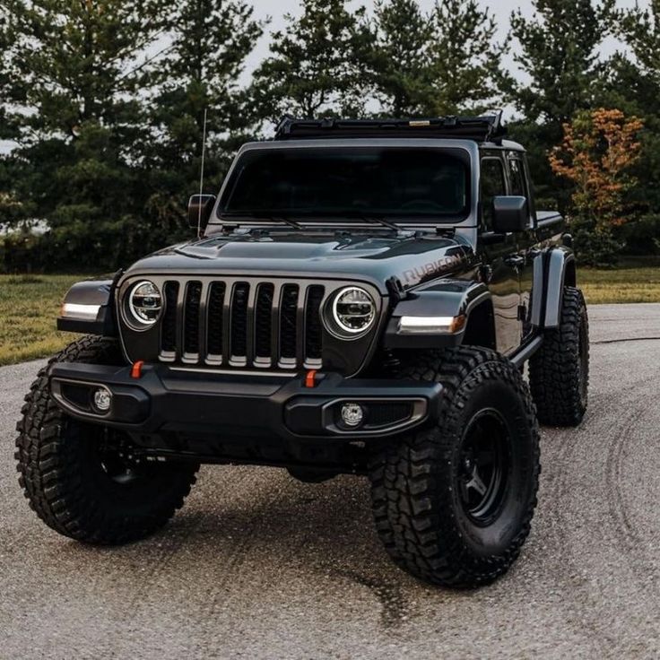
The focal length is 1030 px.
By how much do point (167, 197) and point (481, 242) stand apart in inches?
1416

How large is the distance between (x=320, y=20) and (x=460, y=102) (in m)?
6.91

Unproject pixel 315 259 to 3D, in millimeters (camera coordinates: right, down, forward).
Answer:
(-61, -290, 4250)

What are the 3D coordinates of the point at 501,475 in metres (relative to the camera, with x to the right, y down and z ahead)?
(0.75, 0.64, 4.54)

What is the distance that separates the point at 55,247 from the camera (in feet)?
131

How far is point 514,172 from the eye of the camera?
21.6ft

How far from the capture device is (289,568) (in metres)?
4.45

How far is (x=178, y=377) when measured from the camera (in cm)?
416

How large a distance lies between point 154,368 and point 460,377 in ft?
4.08

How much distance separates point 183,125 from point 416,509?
36.0 metres

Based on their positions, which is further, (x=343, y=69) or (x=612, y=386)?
(x=343, y=69)

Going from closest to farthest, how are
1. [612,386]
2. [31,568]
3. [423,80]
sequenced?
1. [31,568]
2. [612,386]
3. [423,80]

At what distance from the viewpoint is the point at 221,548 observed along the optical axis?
4.73m

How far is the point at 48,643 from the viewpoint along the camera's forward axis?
3680 millimetres

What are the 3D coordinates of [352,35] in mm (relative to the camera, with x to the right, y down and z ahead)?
(954, -12285, 43094)

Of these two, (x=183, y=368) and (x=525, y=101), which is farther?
(x=525, y=101)

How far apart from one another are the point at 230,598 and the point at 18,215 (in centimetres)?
3749

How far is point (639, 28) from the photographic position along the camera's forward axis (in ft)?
147

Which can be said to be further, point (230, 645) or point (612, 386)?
point (612, 386)

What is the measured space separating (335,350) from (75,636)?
1.43 metres

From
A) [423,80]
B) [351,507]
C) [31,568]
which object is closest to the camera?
[31,568]

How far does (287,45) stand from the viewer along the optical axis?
143 ft

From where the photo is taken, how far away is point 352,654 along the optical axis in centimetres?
357
